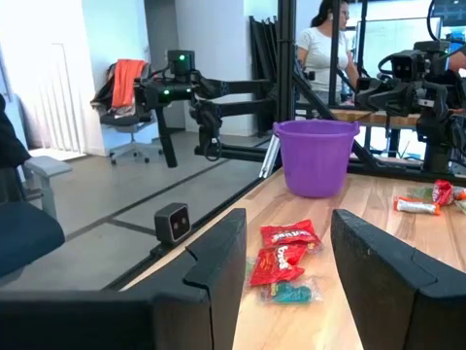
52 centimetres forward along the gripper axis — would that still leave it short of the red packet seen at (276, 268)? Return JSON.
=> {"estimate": false}
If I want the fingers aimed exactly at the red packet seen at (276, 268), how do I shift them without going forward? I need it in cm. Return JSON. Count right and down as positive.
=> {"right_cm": 0.0, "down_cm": 18.1}
